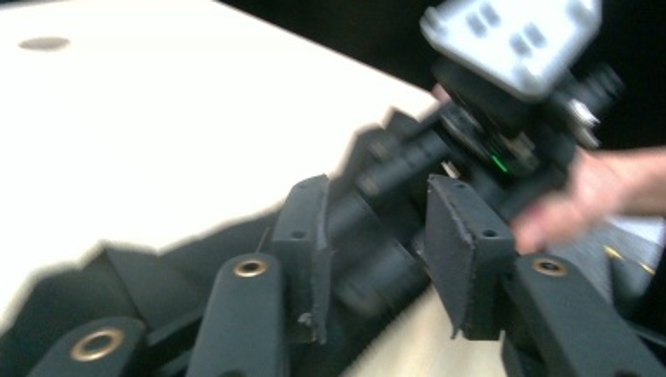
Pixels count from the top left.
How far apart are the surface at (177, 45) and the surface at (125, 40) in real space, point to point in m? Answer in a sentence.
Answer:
The 3D distance between the surface at (177, 45) and the surface at (125, 40) comes to 0.055m.
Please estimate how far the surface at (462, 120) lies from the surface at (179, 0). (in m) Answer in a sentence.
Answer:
From the surface at (462, 120) to the surface at (179, 0) it is 0.521m.
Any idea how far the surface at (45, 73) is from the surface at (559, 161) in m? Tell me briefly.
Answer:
The surface at (45, 73) and the surface at (559, 161) are 0.431m apart.
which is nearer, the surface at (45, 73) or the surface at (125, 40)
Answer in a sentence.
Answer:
Depth-wise, of the surface at (45, 73) and the surface at (125, 40), the nearer is the surface at (45, 73).
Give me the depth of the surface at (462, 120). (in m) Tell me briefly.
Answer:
The depth at the surface at (462, 120) is 0.183m.
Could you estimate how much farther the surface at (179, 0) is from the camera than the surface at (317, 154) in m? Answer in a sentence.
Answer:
Along the viewing axis, the surface at (179, 0) lies beyond the surface at (317, 154) by 0.192m.
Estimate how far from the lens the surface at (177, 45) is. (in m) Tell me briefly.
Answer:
From the lens, the surface at (177, 45) is about 0.447m away.
